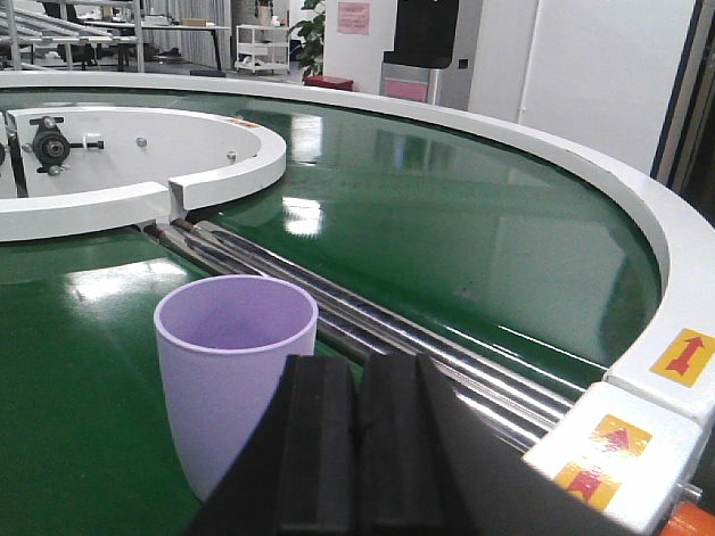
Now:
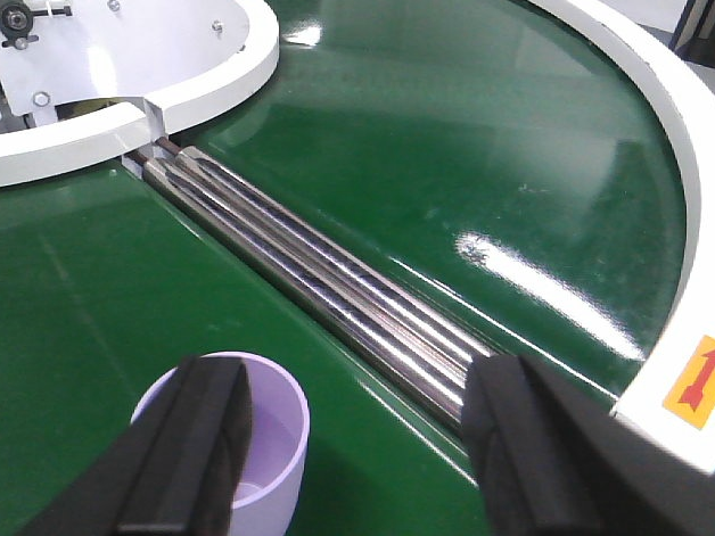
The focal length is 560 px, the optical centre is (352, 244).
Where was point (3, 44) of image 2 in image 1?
[38, 170]
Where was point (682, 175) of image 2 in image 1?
[651, 245]
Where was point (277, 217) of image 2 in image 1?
[282, 268]
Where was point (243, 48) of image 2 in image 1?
[255, 155]
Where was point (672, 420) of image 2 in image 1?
[661, 380]
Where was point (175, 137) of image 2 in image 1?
[193, 215]
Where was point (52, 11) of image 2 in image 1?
[87, 145]
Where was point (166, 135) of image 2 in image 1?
[184, 214]
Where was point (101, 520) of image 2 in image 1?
on the gripper
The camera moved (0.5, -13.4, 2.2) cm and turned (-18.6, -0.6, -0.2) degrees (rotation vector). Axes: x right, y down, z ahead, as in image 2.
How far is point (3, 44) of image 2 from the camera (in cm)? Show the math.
In image 1: (38, 170)
Lens distortion: small
With the camera's turn undone = (38, 170) rotated by (18.6, 0.6, 0.2) degrees = (14, -31)
Shift in y = -31 - 44 = -75 px
Pixels from centre = -31 - 244 = -275 px
Depth = (focal length * move down - pixels from centre * move ahead) / shift = (560 * (-13.4) - (-275) * 2.2) / (-75) = (-7504 - (-605)) / (-75) = -6899 / (-75) = 92.0 cm
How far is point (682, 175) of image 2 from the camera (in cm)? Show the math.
In image 1: (651, 245)
Lens distortion: small
With the camera's turn undone = (651, 245) rotated by (18.6, 0.6, 0.2) degrees = (675, 57)
Shift in y = 57 - 175 = -118 px
Pixels from centre = 57 - 244 = -187 px
Depth = (focal length * move down - pixels from centre * move ahead) / shift = (560 * (-13.4) - (-187) * 2.2) / (-118) = (-7504 - (-411.4)) / (-118) = -7092.6 / (-118) = 60.1 cm
